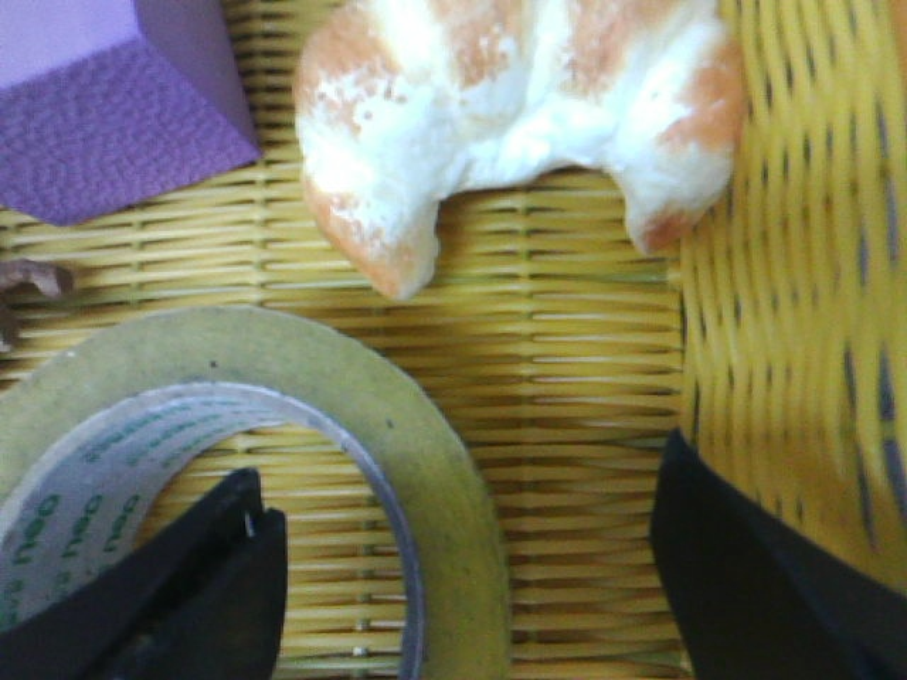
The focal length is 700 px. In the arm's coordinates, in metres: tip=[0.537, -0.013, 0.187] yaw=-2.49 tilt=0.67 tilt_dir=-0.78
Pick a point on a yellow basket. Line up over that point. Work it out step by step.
Yellow basket: pixel (561, 347)
Going straight down, the gripper lands at: (470, 516)
Offset right in the image ~ 0.019 m
Offset up in the image ~ 0.041 m
Image right, in the arm's axes = (cos(yaw), sin(yaw)) = (cos(-2.49), sin(-2.49)) = (-0.795, -0.606)
Image up, in the arm's axes = (-sin(yaw), cos(yaw)) = (0.606, -0.795)
Move = offset right * image right + offset up * image up = 0.019 * (-0.795, -0.606) + 0.041 * (0.606, -0.795) = (0.010, -0.044) m
Goal = tip + move = (0.537, -0.013) + (0.010, -0.044) = (0.547, -0.057) m
Distance to move = sqrt(0.010**2 + (-0.044)**2) = 0.045 m
Lined up to begin with (within 0.02 m)? 0.045 >= 0.02, so no
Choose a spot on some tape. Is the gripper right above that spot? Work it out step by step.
Tape: pixel (108, 421)
Going straight down, the gripper lands at: (470, 516)
Offset right in the image ~ -0.069 m
Offset up in the image ~ 0.019 m
Image right, in the arm's axes = (cos(yaw), sin(yaw)) = (cos(-2.49), sin(-2.49)) = (-0.795, -0.606)
Image up, in the arm's axes = (-sin(yaw), cos(yaw)) = (0.606, -0.795)
Move = offset right * image right + offset up * image up = -0.069 * (-0.795, -0.606) + 0.019 * (0.606, -0.795) = (0.066, 0.027) m
Goal = tip + move = (0.537, -0.013) + (0.066, 0.027) = (0.603, 0.014) m
Distance to move = sqrt(0.066**2 + 0.027**2) = 0.071 m
Lined up (within 0.02 m)? 0.071 >= 0.02, so no
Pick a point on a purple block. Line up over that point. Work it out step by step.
Purple block: pixel (124, 109)
Going straight down, the gripper lands at: (470, 516)
Offset right in the image ~ -0.071 m
Offset up in the image ~ 0.083 m
Image right, in the arm's axes = (cos(yaw), sin(yaw)) = (cos(-2.49), sin(-2.49)) = (-0.795, -0.606)
Image up, in the arm's axes = (-sin(yaw), cos(yaw)) = (0.606, -0.795)
Move = offset right * image right + offset up * image up = -0.071 * (-0.795, -0.606) + 0.083 * (0.606, -0.795) = (0.107, -0.023) m
Goal = tip + move = (0.537, -0.013) + (0.107, -0.023) = (0.644, -0.036) m
Distance to move = sqrt(0.107**2 + (-0.023)**2) = 0.109 m
Lined up to begin with (within 0.02 m)? 0.109 >= 0.02, so no
